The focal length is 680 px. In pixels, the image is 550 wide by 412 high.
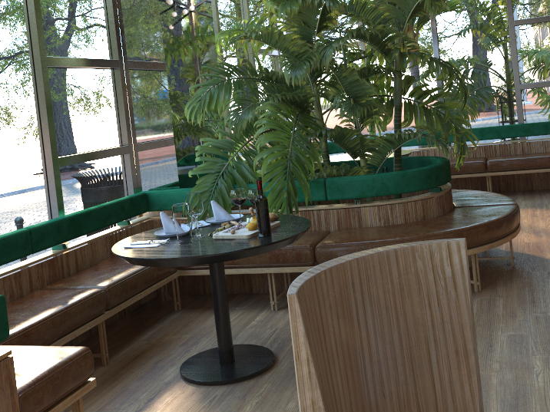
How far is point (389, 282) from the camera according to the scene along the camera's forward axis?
1.39 m

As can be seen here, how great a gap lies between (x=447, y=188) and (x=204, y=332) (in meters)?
2.14

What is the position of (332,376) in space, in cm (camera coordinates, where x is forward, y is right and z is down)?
(127, 10, 30)

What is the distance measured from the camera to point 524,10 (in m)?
8.31

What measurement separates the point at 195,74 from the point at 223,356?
9.26ft

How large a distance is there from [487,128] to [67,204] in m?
5.61

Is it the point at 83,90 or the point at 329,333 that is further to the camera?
the point at 83,90

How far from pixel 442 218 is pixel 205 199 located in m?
1.76

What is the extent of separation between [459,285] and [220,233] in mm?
2423

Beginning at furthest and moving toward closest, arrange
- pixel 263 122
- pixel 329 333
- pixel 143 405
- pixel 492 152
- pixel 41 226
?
pixel 492 152
pixel 263 122
pixel 41 226
pixel 143 405
pixel 329 333

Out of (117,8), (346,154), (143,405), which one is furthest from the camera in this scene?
(346,154)

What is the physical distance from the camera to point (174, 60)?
5554mm

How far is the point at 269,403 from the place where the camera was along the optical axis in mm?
3430

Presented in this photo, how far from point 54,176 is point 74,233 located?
42 cm

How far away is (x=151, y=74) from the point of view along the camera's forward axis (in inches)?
215

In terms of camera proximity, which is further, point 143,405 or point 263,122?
point 263,122

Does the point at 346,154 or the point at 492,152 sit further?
the point at 492,152

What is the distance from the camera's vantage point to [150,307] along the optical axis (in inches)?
210

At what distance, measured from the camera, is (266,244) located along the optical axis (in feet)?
11.2

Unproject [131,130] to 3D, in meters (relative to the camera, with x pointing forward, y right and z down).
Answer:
(5.61, -1.18, -0.62)

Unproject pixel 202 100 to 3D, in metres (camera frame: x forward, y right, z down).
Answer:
(5.35, -0.58, -0.83)

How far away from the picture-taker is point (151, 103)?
5509mm

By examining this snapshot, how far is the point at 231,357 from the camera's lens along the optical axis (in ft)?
12.9
